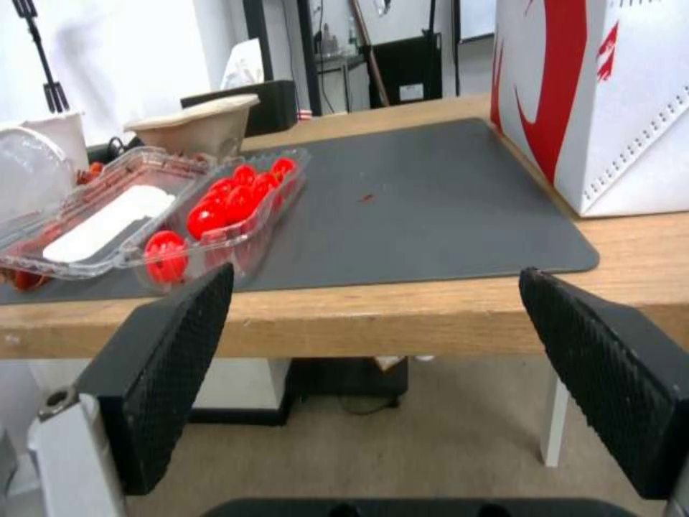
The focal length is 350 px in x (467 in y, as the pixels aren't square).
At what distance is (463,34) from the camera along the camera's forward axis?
2229mm

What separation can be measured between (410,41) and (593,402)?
8.697 feet

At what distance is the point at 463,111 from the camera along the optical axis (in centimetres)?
59.4

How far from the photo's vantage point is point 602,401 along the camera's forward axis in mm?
83

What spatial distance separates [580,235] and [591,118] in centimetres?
5.5

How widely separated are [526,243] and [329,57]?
1.737m

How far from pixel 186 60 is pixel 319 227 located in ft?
2.268

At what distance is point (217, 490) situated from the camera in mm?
1037

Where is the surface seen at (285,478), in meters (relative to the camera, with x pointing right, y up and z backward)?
(-0.186, -0.490, -1.029)

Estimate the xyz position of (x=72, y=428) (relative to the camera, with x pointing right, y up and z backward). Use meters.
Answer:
(-0.053, -0.024, -0.066)

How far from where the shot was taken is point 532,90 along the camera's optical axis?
11.56 inches

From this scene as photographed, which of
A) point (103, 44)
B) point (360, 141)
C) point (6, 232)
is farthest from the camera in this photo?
point (103, 44)

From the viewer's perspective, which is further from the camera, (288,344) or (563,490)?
(563,490)

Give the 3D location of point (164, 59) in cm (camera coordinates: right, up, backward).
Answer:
(-42.9, 35.0, -80.5)

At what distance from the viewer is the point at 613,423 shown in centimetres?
8.0

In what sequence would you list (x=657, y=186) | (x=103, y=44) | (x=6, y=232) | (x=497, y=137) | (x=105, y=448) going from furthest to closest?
1. (x=103, y=44)
2. (x=497, y=137)
3. (x=6, y=232)
4. (x=657, y=186)
5. (x=105, y=448)

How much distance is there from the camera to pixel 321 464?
3.432 ft

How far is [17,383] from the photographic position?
116.5 cm

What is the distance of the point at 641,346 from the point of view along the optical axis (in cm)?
7.7

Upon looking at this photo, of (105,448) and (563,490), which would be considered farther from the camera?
(563,490)

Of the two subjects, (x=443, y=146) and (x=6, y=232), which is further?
(x=443, y=146)

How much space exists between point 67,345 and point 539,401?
1217 mm

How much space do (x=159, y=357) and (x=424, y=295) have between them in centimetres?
14.3
